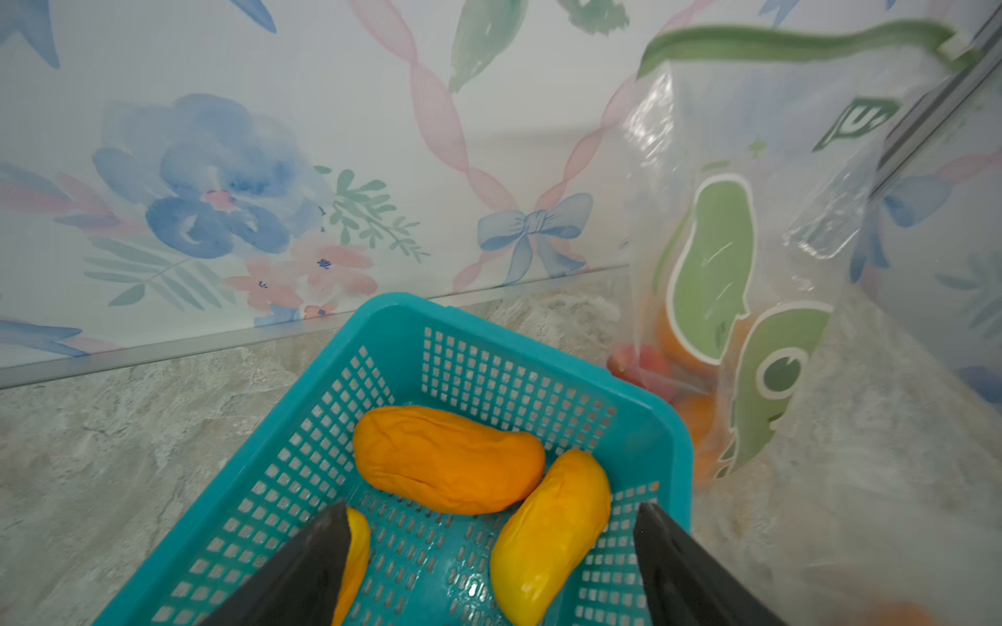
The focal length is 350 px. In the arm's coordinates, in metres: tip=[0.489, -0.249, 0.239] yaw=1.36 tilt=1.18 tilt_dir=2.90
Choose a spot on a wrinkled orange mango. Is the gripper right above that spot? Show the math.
Wrinkled orange mango: at (448, 460)
Where the gripper would land: (473, 594)
Gap right in the picture ≈ -0.022 m
Gap up in the picture ≈ 0.071 m
Picture right, in the arm's axes = (cos(yaw), sin(yaw)) = (cos(1.36), sin(1.36)) = (0.209, 0.978)
Picture up, in the arm's axes = (-sin(yaw), cos(yaw)) = (-0.978, 0.209)
Move = gap right · picture right + gap up · picture up = -0.022 · (0.209, 0.978) + 0.071 · (-0.978, 0.209) = (-0.074, -0.007) m
New position = tip + move = (0.489, -0.249) + (-0.074, -0.007) = (0.415, -0.256) m
Length of the move = √((-0.074)² + (-0.007)²) = 0.074 m
Lined up (within 0.02 m)? 0.074 ≥ 0.02, so no
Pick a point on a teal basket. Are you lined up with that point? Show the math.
Teal basket: at (411, 309)
Where the gripper would land: (473, 594)
Gap right in the picture ≈ -0.060 m
Gap up in the picture ≈ 0.168 m
Picture right, in the arm's axes = (cos(yaw), sin(yaw)) = (cos(1.36), sin(1.36)) = (0.209, 0.978)
Picture up, in the arm's axes = (-sin(yaw), cos(yaw)) = (-0.978, 0.209)
Move = gap right · picture right + gap up · picture up = -0.060 · (0.209, 0.978) + 0.168 · (-0.978, 0.209) = (-0.177, -0.024) m
New position = tip + move = (0.489, -0.249) + (-0.177, -0.024) = (0.312, -0.273) m
Length of the move = √((-0.177)² + (-0.024)²) = 0.179 m
Lined up (within 0.02 m)? 0.179 ≥ 0.02, so no
